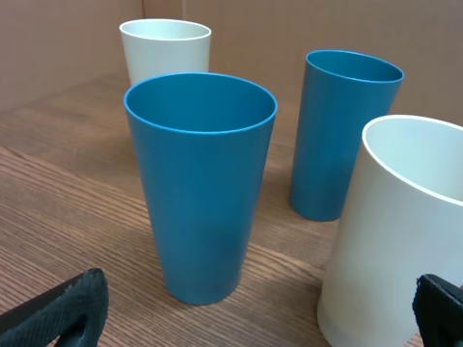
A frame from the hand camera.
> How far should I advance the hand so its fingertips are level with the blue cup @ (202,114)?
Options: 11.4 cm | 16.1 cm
16.1 cm
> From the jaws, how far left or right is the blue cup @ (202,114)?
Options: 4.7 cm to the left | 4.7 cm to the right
4.7 cm to the left
